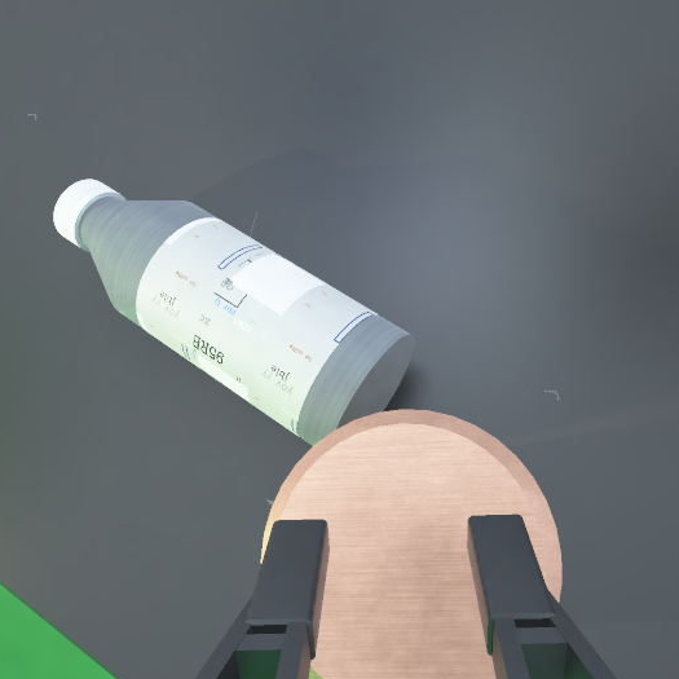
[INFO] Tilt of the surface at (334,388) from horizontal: 15 deg
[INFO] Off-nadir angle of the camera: 21 deg
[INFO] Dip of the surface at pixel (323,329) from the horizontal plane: 17 deg
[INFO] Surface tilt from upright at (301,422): 34 deg
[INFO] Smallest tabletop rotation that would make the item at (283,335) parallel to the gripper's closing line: 35 deg
